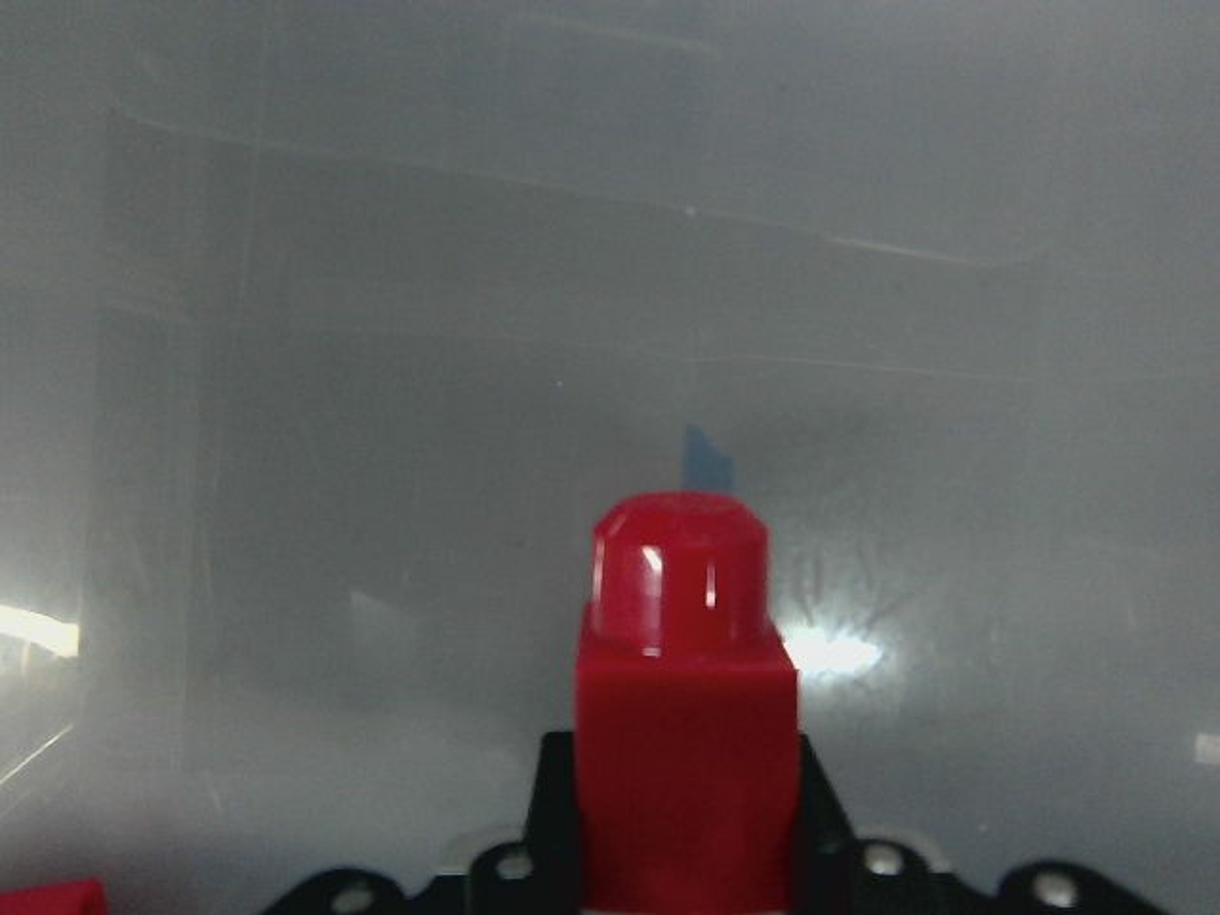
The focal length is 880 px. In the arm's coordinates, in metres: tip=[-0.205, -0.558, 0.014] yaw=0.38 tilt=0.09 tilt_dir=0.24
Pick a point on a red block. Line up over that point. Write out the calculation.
Red block: at (685, 708)
Going straight down, the gripper lands at: (683, 777)
Error right in the picture: about -0.005 m
Error up in the picture: about 0.026 m
Picture right, in the arm's axes = (cos(yaw), sin(yaw)) = (cos(0.38), sin(0.38)) = (0.929, 0.371)
Picture up, in the arm's axes = (-sin(yaw), cos(yaw)) = (-0.371, 0.929)
Move = error right * picture right + error up * picture up = -0.005 * (0.929, 0.371) + 0.026 * (-0.371, 0.929) = (-0.014, 0.022) m
New position = tip + move = (-0.205, -0.558) + (-0.014, 0.022) = (-0.219, -0.536) m
Length of the move = sqrt((-0.014)^2 + 0.022^2) = 0.026 m
Already lined up (within 0.02 m)? 0.026 >= 0.02, so no
